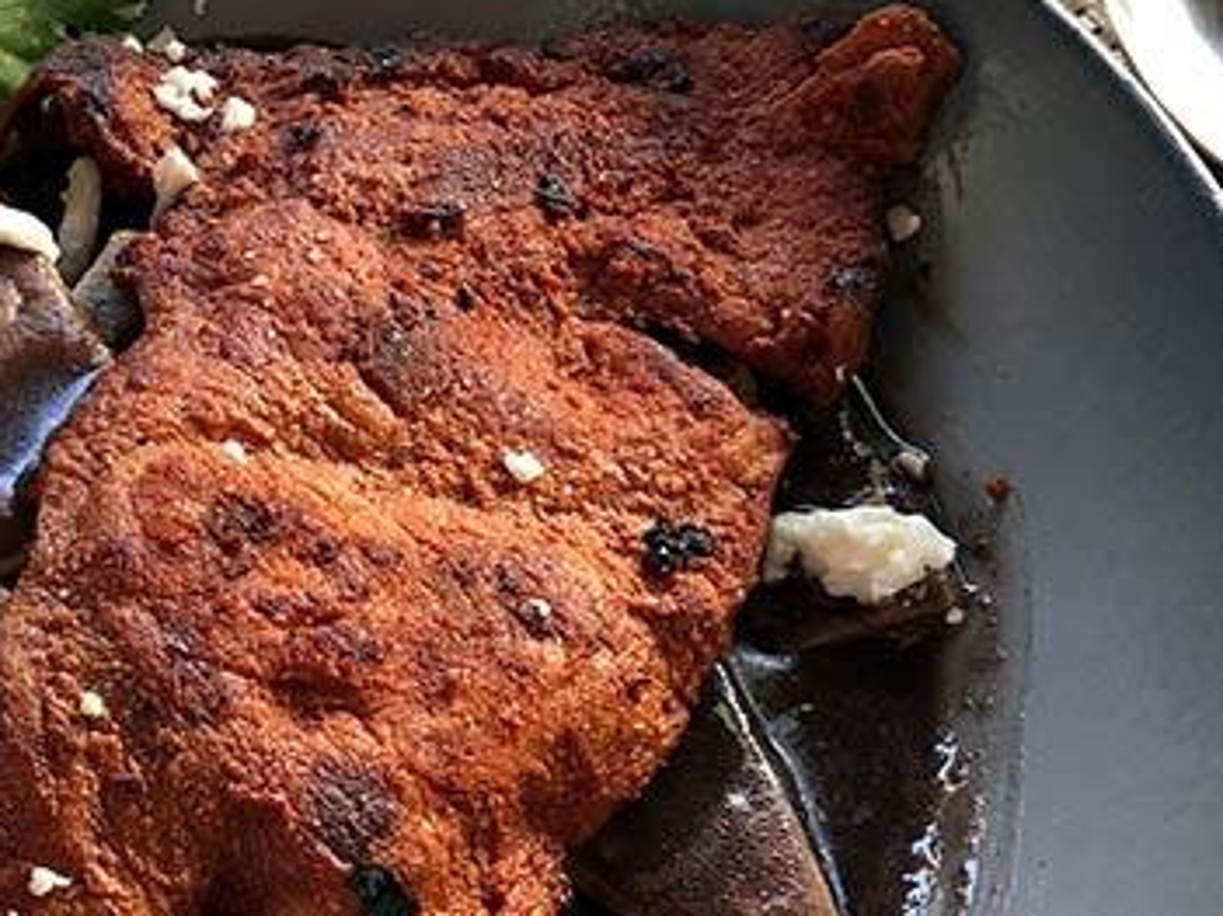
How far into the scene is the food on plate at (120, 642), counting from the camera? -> 34.7 cm.
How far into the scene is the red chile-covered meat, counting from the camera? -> 35.6 cm.
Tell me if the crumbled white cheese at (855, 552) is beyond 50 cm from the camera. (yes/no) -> No.
